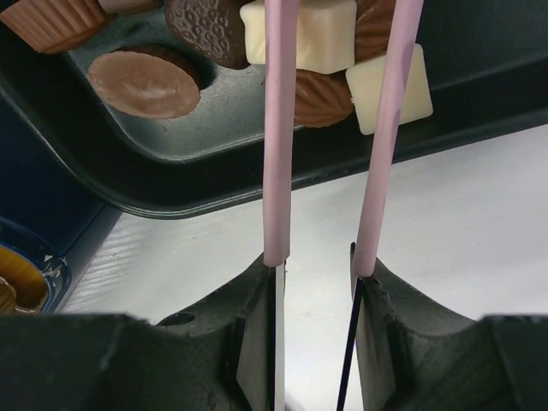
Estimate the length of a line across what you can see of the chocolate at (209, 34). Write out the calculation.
Actual span ≈ 2.3 cm
Endpoints: (175, 34), (244, 34)
Span in the image = 244 - 175 = 69 px
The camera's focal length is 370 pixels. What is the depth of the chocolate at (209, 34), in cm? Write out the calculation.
Depth = focal length × actual span / span in the image = 370 × 2.3 / 69 = 12.3 cm
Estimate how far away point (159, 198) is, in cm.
16.0
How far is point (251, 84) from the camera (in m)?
0.148
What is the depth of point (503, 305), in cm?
23.1
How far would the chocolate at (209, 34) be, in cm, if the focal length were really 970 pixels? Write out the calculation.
Depth = focal length × actual span / span in the image = 970 × 2.3 / 69 = 32.3 cm
